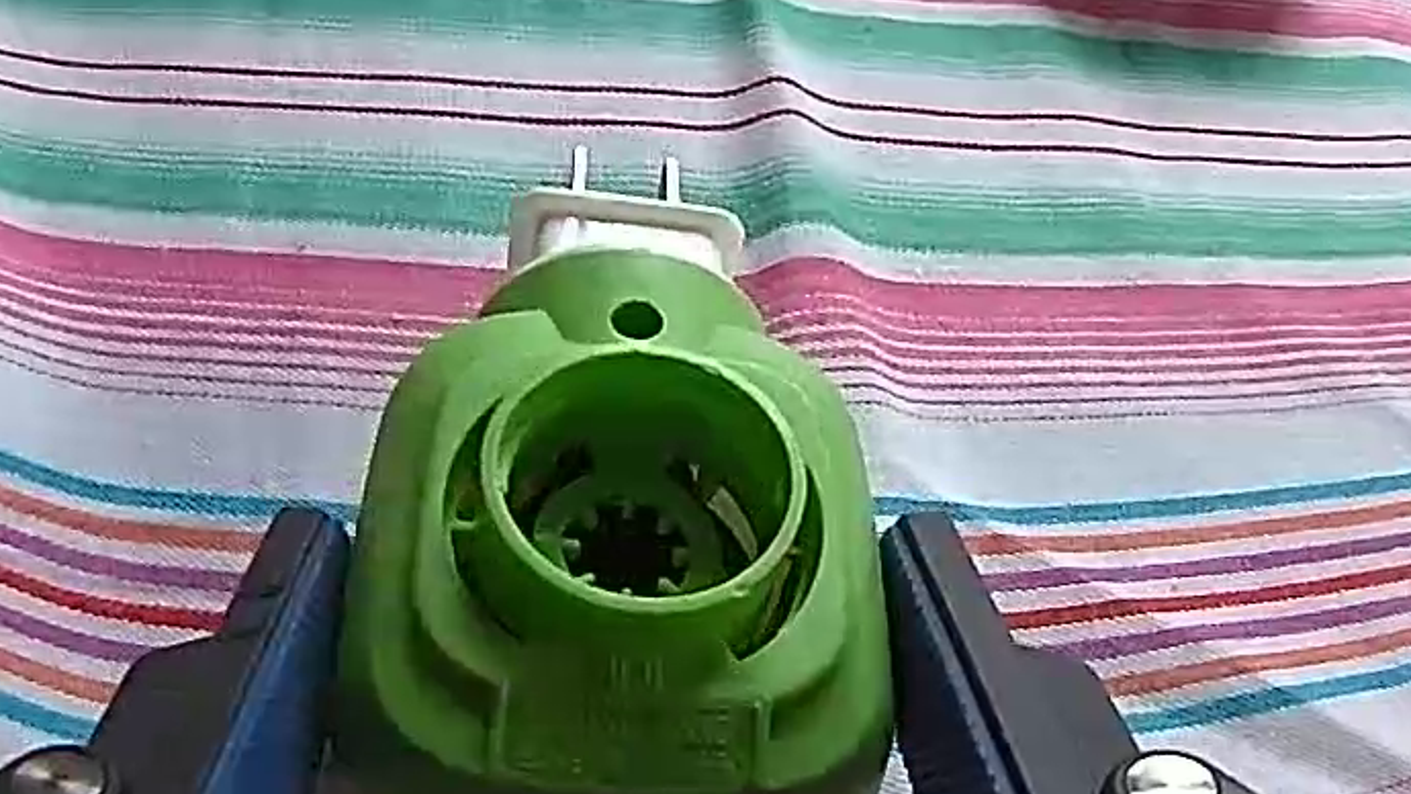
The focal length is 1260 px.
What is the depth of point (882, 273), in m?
0.176
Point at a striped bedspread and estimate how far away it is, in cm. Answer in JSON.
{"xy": [1395, 344], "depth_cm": 18.1}
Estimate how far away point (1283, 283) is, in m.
0.187
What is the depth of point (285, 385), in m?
0.152
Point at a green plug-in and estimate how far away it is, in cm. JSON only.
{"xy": [612, 676], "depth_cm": 9.2}
